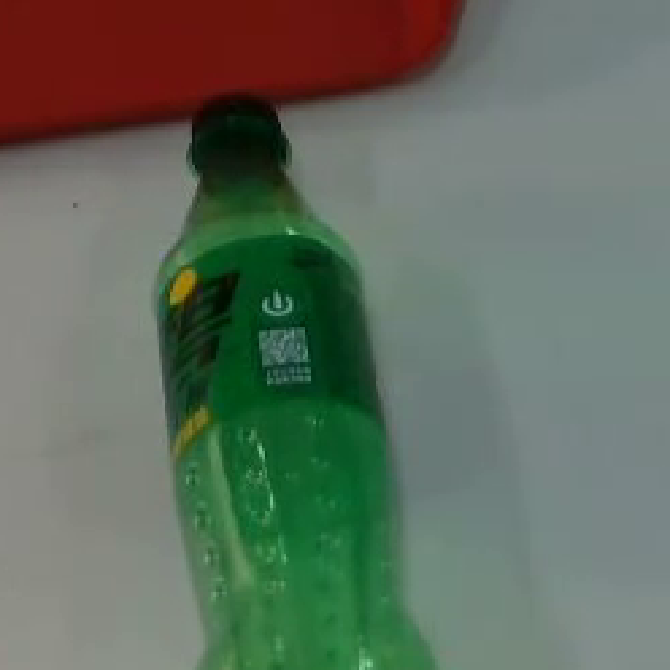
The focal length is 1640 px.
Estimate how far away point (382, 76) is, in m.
0.577
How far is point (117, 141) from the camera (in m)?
0.574
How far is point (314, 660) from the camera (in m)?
0.383
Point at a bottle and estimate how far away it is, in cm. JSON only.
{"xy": [282, 463], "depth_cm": 41.1}
